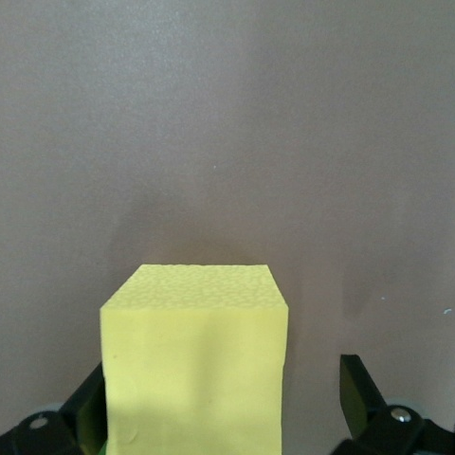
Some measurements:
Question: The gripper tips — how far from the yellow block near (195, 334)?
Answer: roughly 62 mm

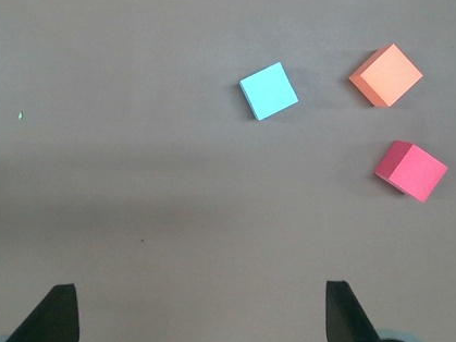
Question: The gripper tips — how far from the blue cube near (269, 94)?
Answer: roughly 426 mm

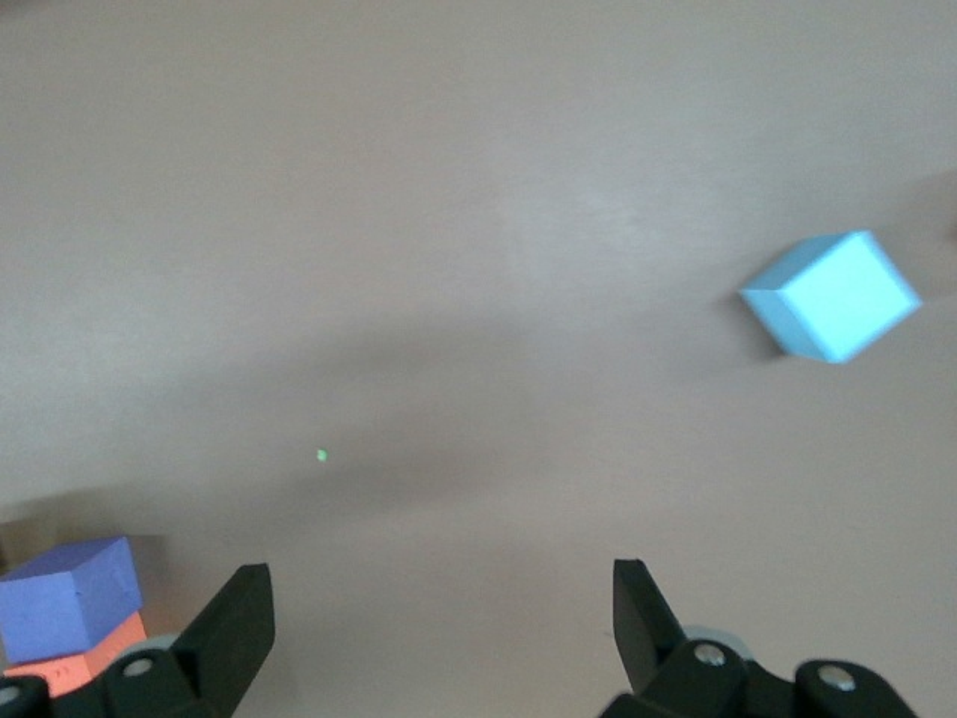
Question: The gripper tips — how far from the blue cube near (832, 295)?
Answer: roughly 313 mm

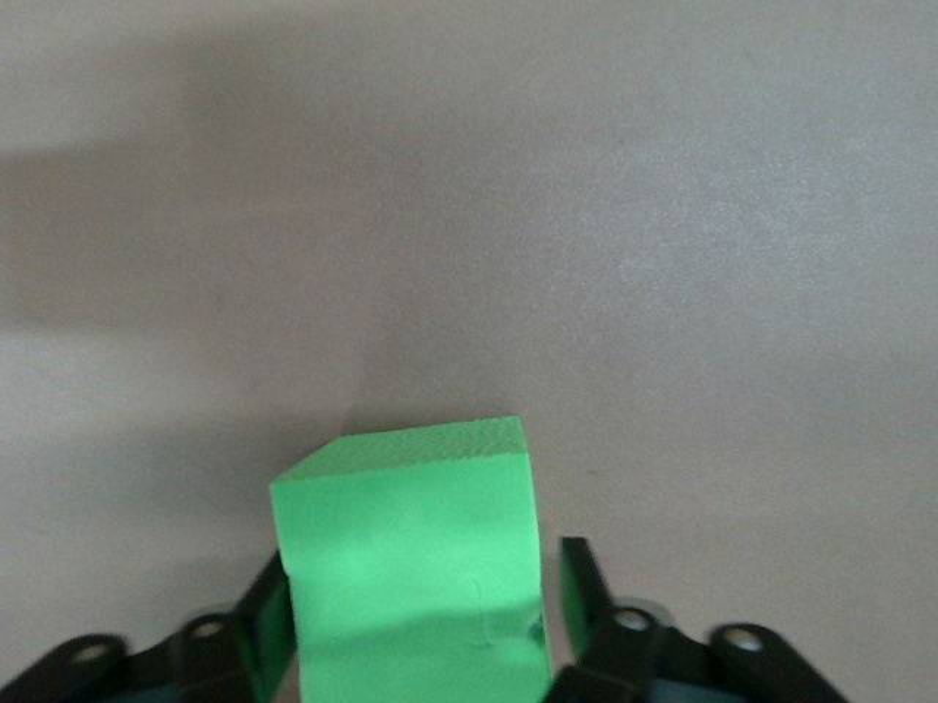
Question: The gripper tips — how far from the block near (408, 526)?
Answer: roughly 37 mm

